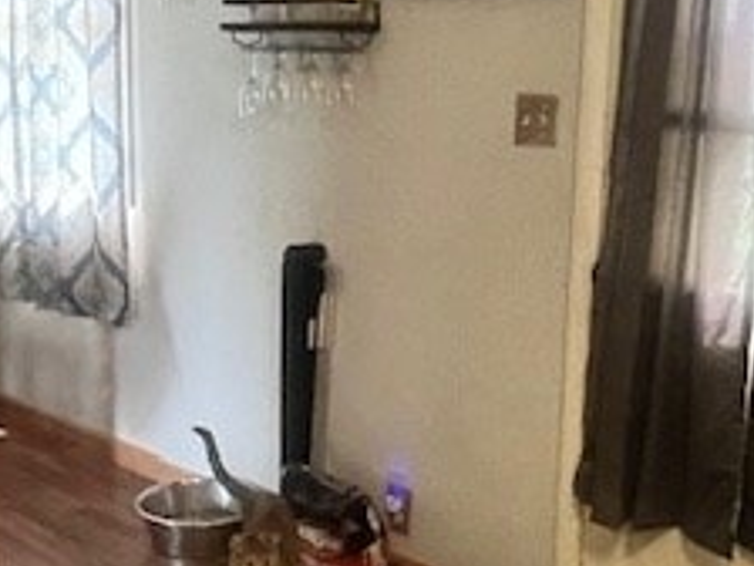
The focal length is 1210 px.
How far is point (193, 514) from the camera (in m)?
3.266
